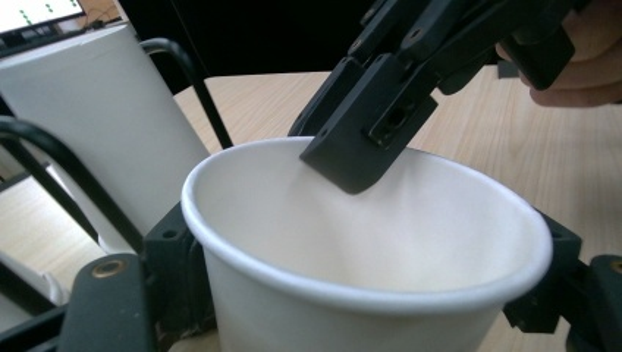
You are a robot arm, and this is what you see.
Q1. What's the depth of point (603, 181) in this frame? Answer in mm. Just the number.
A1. 196

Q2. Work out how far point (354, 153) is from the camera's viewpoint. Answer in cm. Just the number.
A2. 10.0

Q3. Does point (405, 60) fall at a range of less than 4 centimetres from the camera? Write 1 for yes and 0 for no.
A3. 0

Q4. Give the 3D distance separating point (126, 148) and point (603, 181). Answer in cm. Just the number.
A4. 26.7

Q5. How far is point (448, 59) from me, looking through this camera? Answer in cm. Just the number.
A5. 8.2

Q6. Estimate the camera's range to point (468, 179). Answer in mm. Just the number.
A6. 89

